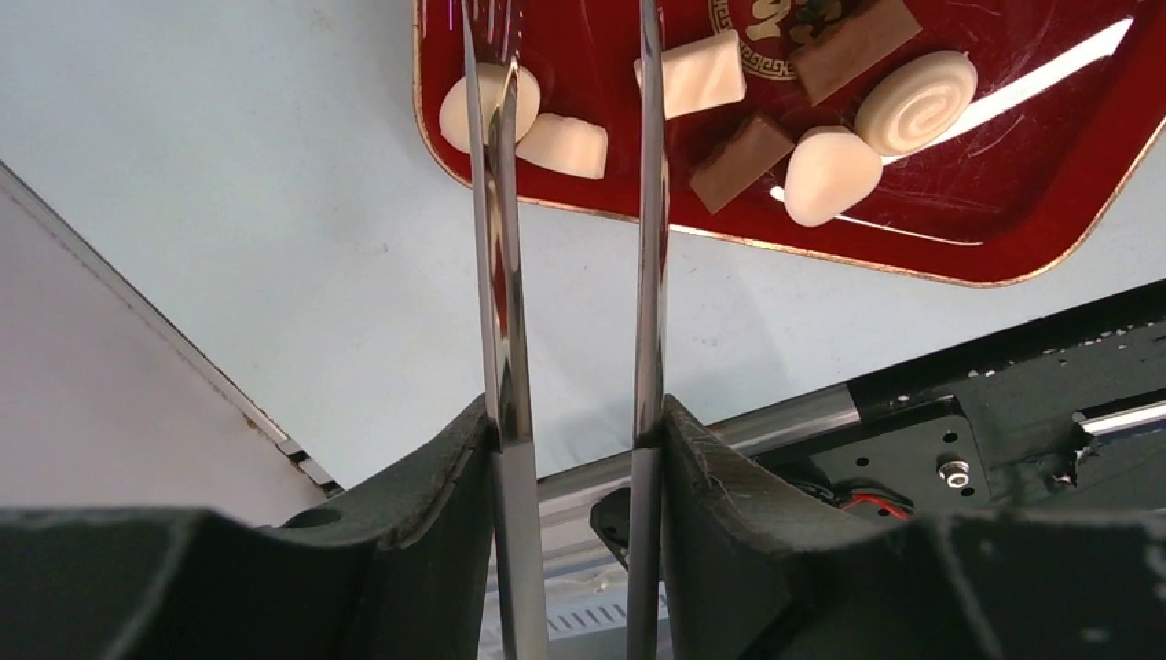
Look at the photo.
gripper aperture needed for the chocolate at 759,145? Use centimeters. 1.7 centimeters.
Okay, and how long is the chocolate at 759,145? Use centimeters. 3.5 centimeters.
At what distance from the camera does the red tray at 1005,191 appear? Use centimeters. 21.9 centimeters.
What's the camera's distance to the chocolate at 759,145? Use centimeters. 19.9 centimeters.
